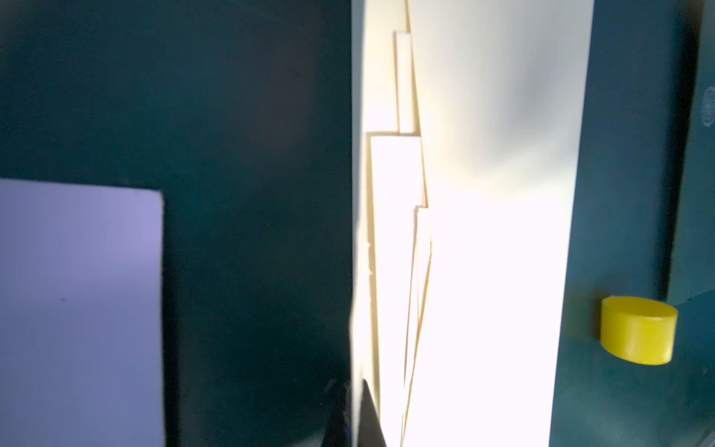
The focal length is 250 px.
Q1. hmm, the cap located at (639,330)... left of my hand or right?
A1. right

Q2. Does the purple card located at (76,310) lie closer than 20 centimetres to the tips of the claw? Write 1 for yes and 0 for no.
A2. 1

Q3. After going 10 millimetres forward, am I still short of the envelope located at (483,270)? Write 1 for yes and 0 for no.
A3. 1

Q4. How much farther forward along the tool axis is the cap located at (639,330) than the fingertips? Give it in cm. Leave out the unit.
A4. 2.8

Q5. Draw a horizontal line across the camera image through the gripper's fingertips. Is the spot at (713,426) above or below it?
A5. below

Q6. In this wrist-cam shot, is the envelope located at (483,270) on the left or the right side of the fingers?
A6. right

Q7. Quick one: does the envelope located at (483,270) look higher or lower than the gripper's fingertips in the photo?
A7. higher

